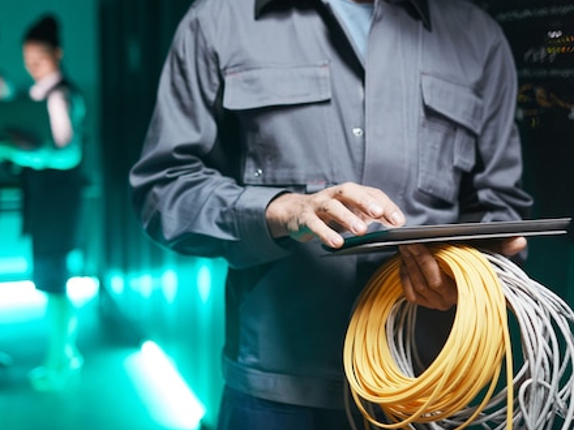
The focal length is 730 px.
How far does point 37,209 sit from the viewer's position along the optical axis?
7.42ft

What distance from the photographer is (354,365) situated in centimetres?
112

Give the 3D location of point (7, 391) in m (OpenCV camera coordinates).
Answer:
(-0.84, 0.53, 2.18)

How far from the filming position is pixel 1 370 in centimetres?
221

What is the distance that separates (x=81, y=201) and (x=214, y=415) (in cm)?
90

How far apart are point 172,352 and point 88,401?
792 mm

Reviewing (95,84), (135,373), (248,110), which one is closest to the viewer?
(248,110)

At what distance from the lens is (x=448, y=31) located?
139cm

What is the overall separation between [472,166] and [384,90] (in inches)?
9.2

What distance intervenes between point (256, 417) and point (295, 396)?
0.08 m

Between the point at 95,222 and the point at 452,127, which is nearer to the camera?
the point at 452,127

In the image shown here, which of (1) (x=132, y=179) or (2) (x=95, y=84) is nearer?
(1) (x=132, y=179)

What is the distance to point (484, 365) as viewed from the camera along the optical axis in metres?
0.97

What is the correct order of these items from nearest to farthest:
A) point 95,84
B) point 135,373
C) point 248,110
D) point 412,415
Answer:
1. point 412,415
2. point 248,110
3. point 95,84
4. point 135,373

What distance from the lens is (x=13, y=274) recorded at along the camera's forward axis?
2111 millimetres

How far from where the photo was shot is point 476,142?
1.40 m

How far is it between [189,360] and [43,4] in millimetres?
1481

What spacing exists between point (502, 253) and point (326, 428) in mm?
446

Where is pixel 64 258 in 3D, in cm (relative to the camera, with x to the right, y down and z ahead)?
(-71, 14, 234)

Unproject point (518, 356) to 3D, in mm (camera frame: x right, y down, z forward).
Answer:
(518, 317, 1664)

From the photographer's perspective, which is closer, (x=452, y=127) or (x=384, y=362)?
(x=384, y=362)

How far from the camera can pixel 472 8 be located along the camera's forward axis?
144 centimetres

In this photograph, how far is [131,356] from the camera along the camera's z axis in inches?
105
